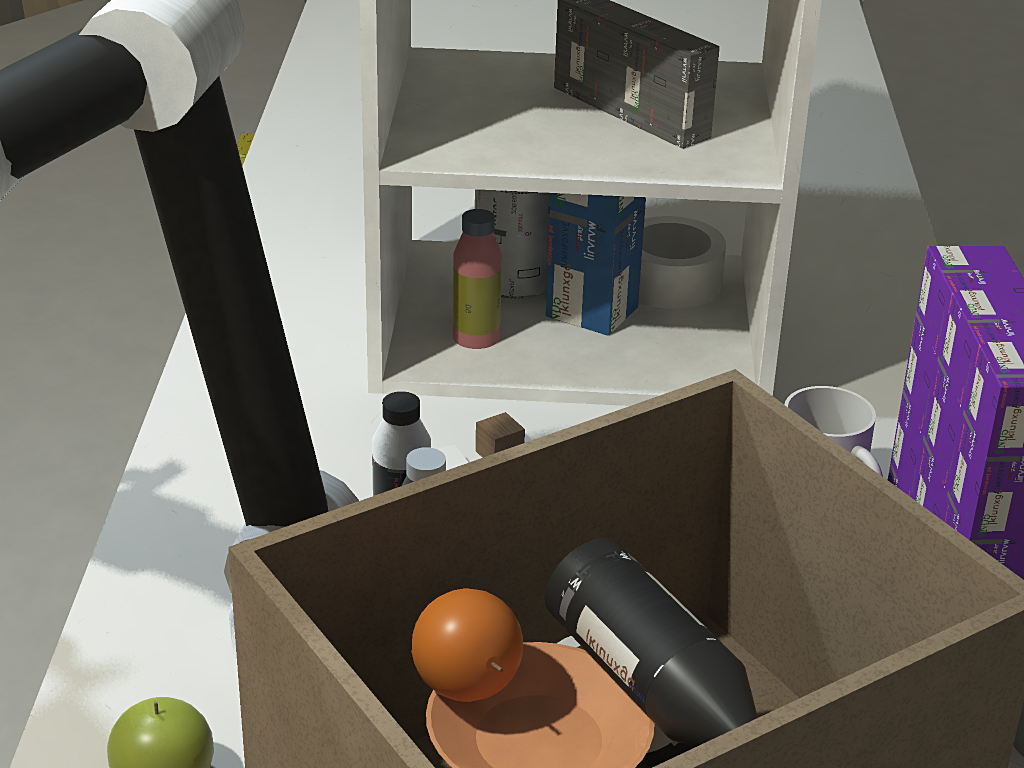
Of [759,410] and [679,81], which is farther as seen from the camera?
[679,81]

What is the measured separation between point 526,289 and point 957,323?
566 millimetres

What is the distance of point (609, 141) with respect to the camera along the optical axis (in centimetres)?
159.8

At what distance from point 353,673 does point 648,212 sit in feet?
3.440

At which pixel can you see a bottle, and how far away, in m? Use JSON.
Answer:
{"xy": [477, 282], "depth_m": 1.666}

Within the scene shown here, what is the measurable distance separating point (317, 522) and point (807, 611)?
14.73 inches

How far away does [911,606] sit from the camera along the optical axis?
1.186 m

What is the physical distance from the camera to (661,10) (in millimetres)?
2483

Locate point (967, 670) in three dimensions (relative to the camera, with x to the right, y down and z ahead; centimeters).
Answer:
(27.2, 17.1, 107.7)

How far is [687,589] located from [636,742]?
0.923 ft

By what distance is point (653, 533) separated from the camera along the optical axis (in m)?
1.318

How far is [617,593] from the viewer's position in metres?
1.122

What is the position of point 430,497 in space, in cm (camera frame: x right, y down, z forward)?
(-5.3, 7.4, 117.2)

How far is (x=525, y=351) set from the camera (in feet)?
5.589

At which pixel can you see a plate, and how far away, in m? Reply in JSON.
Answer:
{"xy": [544, 718], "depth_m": 1.141}

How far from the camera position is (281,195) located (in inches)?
78.31

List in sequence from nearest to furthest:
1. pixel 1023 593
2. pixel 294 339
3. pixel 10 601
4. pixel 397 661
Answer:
pixel 1023 593
pixel 397 661
pixel 294 339
pixel 10 601

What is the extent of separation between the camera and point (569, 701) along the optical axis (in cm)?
115.5

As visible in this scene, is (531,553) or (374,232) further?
(374,232)
